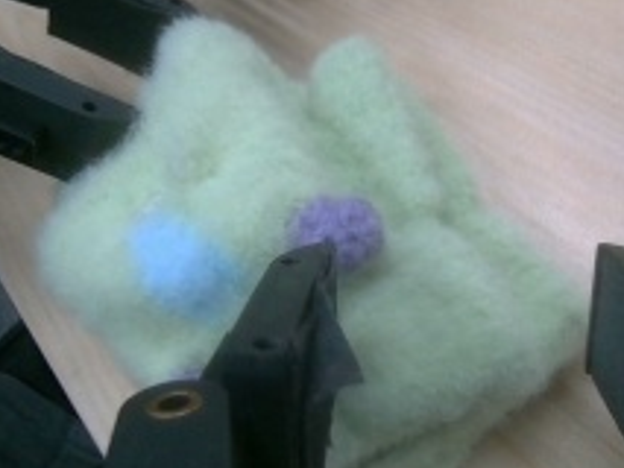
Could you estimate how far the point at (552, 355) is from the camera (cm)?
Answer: 11.1 centimetres
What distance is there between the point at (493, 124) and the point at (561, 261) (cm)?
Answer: 4.3 centimetres
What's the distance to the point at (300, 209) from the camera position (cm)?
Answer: 10.3 centimetres
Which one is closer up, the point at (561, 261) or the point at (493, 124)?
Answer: the point at (561, 261)
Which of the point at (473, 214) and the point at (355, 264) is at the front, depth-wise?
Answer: the point at (355, 264)
